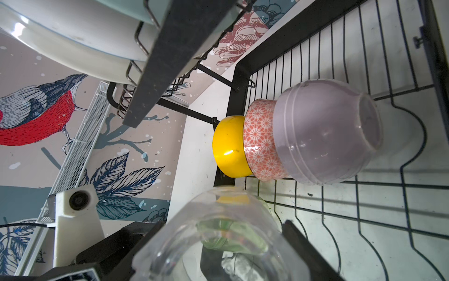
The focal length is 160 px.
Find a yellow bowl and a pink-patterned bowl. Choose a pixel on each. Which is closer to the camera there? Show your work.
Yellow bowl: pixel (228, 135), depth ~ 25.4 cm
Pink-patterned bowl: pixel (264, 162), depth ~ 19.4 cm
Depths: 19.4 < 25.4
Closer to the camera: pink-patterned bowl
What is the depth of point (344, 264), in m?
0.181
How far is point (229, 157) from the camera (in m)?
0.252
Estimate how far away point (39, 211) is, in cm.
49.8
